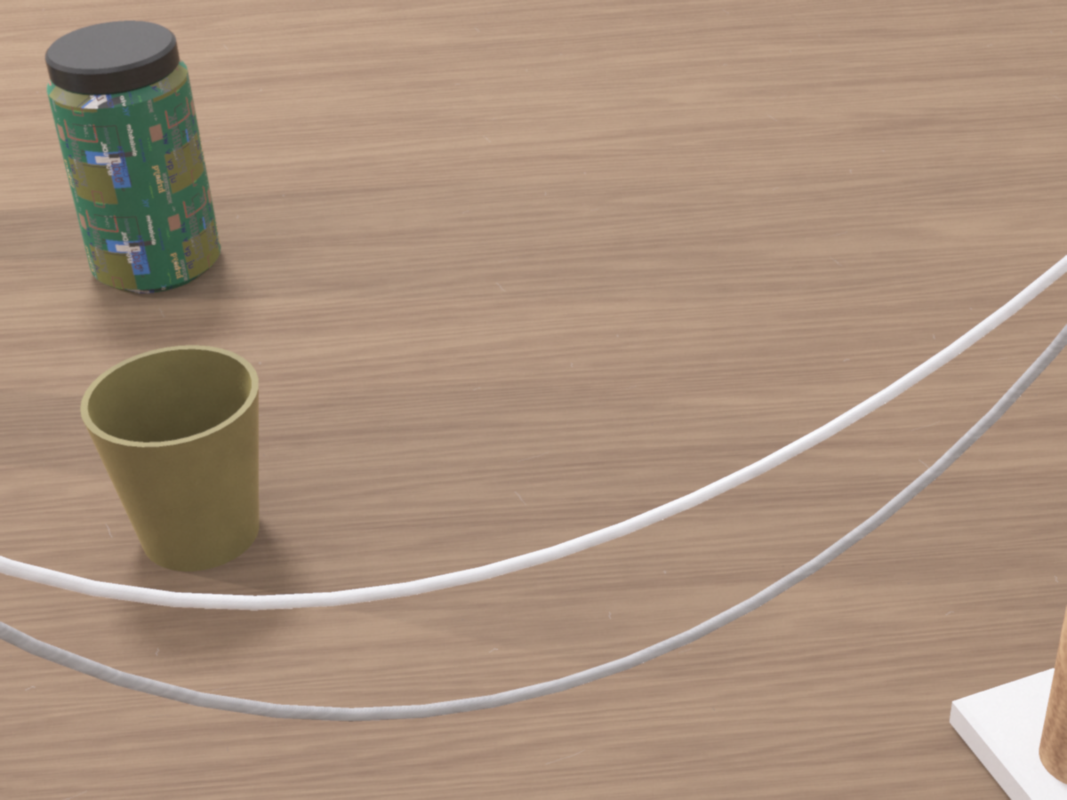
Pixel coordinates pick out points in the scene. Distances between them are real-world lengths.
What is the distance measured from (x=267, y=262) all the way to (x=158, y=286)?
66 mm

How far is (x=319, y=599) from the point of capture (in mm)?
405

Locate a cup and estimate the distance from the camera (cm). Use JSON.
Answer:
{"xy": [188, 478], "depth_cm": 66.4}

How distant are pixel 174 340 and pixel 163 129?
0.114m

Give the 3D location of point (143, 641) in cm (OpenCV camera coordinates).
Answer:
(-16.5, 10.2, 66.8)

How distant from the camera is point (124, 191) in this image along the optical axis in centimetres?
86.0

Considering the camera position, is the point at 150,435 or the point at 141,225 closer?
the point at 150,435

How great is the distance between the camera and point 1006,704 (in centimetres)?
59.5

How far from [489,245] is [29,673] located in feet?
1.272

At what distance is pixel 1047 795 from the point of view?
559 millimetres

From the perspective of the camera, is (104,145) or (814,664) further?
(104,145)

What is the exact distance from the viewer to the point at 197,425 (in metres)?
0.726

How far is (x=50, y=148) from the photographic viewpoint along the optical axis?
106.7 cm

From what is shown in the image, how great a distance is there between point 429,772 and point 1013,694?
22.4 centimetres

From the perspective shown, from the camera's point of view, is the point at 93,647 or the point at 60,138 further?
the point at 60,138

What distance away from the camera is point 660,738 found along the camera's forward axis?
0.610 metres

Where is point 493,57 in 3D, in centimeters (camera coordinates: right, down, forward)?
(-3.0, -25.1, 115.7)

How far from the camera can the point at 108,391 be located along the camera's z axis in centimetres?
69.5
